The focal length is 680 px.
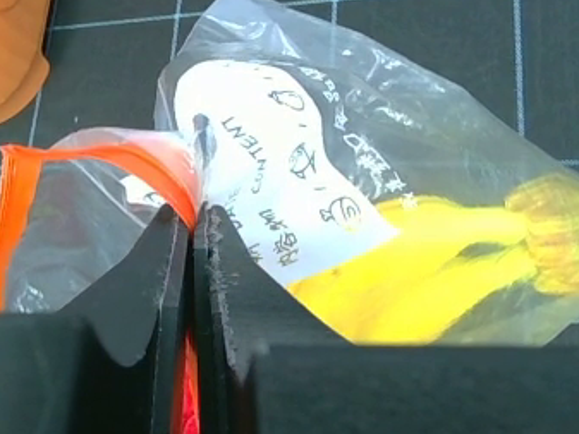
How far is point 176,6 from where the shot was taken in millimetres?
445

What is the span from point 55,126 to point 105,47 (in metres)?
0.066

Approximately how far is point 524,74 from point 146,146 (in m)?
0.292

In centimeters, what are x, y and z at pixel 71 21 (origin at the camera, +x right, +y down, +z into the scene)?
(-16.0, -14.3, 46.7)

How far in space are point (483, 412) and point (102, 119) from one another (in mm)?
436

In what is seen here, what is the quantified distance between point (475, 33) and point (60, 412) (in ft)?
1.284

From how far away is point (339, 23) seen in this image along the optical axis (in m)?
0.411

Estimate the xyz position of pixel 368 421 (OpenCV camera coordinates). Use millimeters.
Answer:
(4, 10, 34)

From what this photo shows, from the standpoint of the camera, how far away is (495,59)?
0.383 metres

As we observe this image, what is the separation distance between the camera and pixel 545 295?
33.9 centimetres

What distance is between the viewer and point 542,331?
34.2cm

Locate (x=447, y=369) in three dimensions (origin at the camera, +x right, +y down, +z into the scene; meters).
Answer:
(0.008, 0.008, 0.036)

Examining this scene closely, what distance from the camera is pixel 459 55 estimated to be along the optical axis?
1.276ft

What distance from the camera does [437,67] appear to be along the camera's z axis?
1.281 ft

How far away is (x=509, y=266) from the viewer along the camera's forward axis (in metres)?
0.331

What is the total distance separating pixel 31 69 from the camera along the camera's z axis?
17.48 inches
